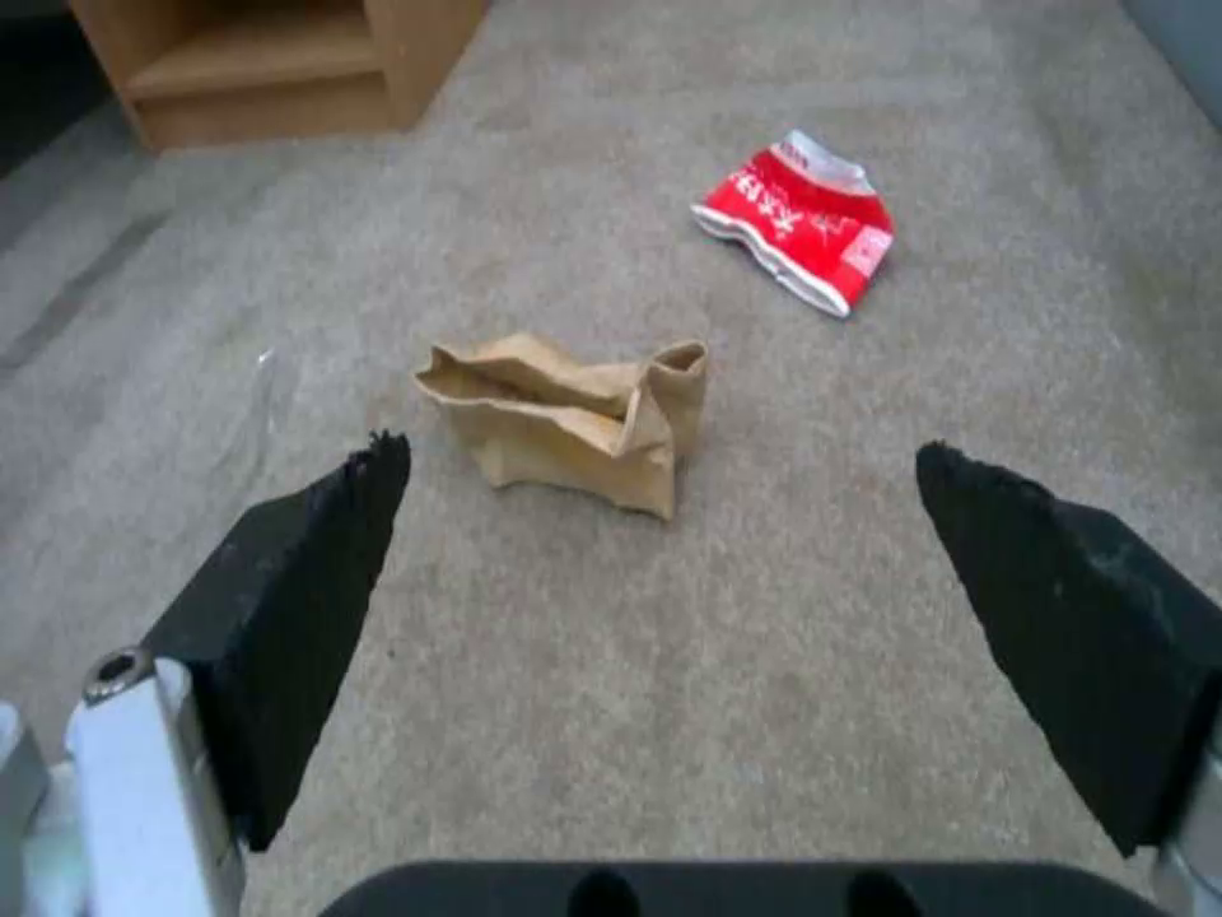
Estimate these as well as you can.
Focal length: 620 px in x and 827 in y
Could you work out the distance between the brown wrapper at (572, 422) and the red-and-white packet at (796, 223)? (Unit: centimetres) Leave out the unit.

28.0

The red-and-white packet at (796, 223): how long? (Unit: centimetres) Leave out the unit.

14.9

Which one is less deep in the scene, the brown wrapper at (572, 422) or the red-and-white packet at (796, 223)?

brown wrapper

